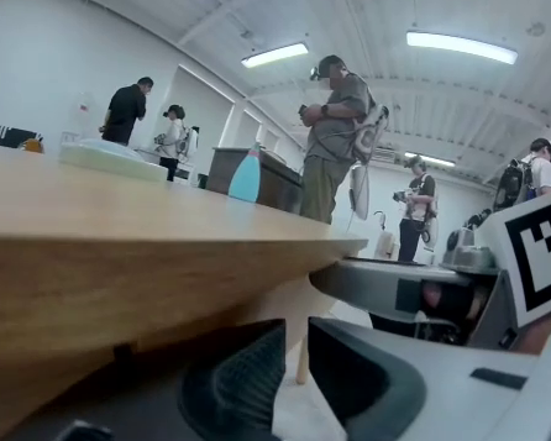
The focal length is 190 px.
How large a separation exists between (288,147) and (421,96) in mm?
3522

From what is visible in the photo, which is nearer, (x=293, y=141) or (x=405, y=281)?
(x=405, y=281)

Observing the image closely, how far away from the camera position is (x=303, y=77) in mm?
2940

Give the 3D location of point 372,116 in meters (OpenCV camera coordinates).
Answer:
(0.614, -0.689, 1.031)

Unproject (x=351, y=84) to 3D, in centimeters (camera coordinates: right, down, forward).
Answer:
(44.4, -84.6, 94.7)

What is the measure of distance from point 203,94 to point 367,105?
3.64m

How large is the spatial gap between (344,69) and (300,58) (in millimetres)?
2076

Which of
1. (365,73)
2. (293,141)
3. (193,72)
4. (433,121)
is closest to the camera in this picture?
(365,73)

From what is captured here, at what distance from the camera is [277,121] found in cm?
469.0

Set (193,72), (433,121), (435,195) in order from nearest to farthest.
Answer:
1. (435,195)
2. (433,121)
3. (193,72)

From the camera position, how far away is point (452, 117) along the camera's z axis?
220.1 centimetres

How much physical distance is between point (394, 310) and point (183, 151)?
9.386 ft

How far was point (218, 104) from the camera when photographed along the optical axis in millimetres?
3660

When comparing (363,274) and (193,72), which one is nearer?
(363,274)

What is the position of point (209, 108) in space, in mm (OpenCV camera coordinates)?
(-1411, -2344, 3528)

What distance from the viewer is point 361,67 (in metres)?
2.21

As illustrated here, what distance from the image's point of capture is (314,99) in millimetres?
3375

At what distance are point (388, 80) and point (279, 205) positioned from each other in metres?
2.79

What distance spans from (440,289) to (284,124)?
18.016 feet

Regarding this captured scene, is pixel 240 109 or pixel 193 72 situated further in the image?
pixel 240 109

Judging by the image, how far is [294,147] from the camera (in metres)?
5.06

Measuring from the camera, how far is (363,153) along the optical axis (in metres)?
1.09

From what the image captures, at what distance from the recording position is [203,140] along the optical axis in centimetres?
365.4
